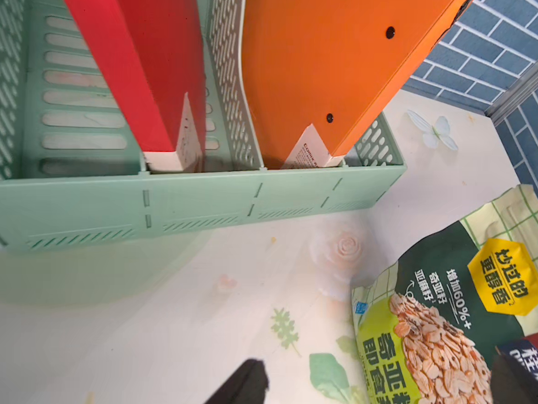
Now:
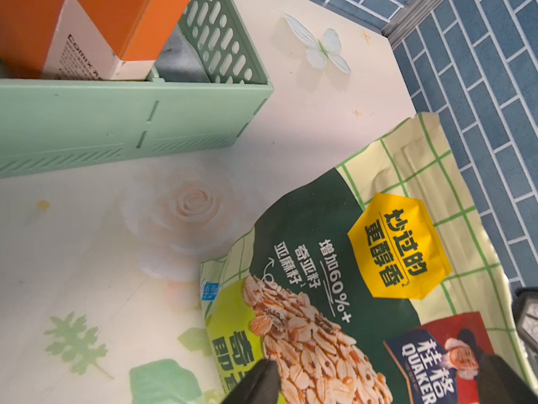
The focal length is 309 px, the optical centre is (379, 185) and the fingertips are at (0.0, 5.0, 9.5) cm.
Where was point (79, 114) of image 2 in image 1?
[304, 186]
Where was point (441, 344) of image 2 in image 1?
out of view
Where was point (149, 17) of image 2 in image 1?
[352, 135]
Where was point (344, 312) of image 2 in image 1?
[466, 321]
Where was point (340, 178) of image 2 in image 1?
[462, 228]
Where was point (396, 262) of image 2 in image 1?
[504, 286]
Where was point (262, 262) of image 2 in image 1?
[405, 283]
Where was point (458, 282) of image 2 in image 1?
out of view
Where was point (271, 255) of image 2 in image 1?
[412, 278]
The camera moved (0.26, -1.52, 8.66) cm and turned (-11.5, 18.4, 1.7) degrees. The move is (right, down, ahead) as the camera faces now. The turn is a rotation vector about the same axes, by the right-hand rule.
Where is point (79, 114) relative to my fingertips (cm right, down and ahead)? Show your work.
Match in image 1: (304, 186)
Lens distortion: small
With the camera's turn undone = (304, 186) rotated by (11.5, -18.4, -1.7) degrees = (181, 122)
Disparity in x = 181 − 79 = 102 px
Pixels from centre = 181 − 379 = -198 px
Depth = (focal length × move right − pixels from centre × move ahead) / disparity = (309 × 0.26 − (-198) × 8.66) / 102 = (80.34 − (-1714.68)) / 102 = 1795.02 / 102 = 17.6 cm
Right of the camera = (x − centre x) × depth / focal length = (79 − 379) × 17.6 / 309 = -17.1 cm
Down from the camera = (y − centre y) × depth / focal length = (114 − 185) × 17.6 / 309 = -4.0 cm
Offset = (right, down, depth) − fingertips = (-17.1, -4.0, 17.6) − (0.0, 5.0, 9.5) = (-17.1, -9.0, 8.1) cm
Would closing now pinch that exact spot? no
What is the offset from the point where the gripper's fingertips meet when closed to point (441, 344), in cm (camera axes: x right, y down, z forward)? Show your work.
Match in image 1: out of view, so can't triangulate
Depth ≈ 13.5 cm
Right of the camera ≈ 2.7 cm
Down from the camera ≈ 6.4 cm
Offset = (right, down, depth) − fingertips = (2.7, 6.4, 13.5) − (0.0, 5.0, 9.5) = (2.7, 1.4, 4.0) cm
Would closing now pinch that exact spot? no
